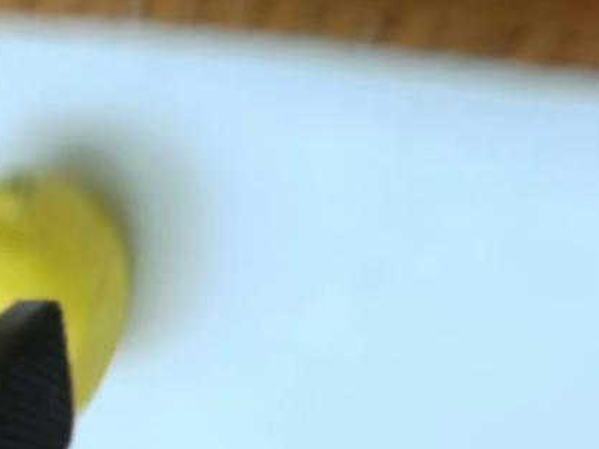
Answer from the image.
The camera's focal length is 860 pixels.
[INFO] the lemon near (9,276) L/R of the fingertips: left
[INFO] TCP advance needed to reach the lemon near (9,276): 4.6 inches
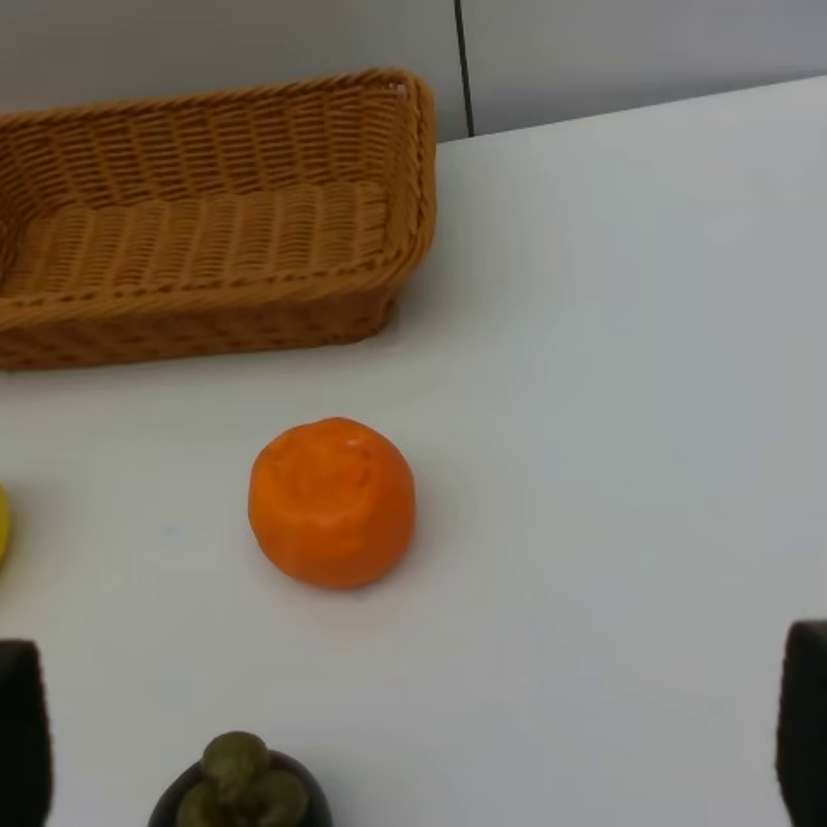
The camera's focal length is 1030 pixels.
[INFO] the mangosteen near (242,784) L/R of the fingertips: left
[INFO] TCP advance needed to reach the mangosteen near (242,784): 6.6 inches
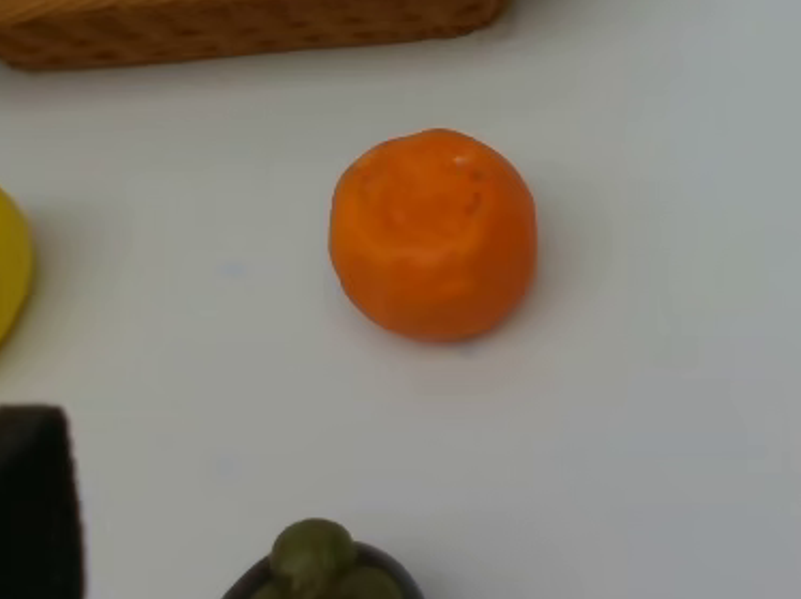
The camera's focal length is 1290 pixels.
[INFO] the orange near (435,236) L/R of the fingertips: left
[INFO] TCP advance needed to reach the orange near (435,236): 10.7 inches
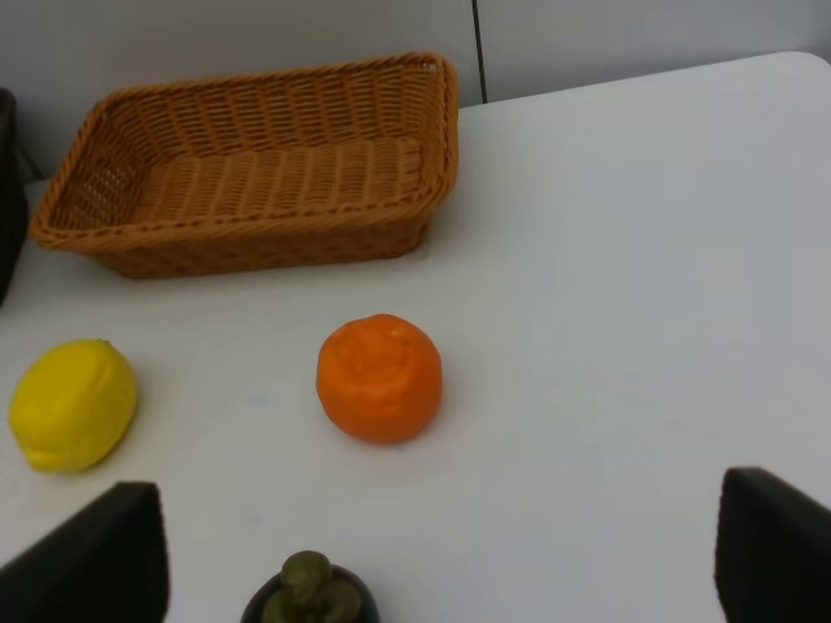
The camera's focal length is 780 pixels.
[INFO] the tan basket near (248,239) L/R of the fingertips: left
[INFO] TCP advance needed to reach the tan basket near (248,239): 15.0 inches
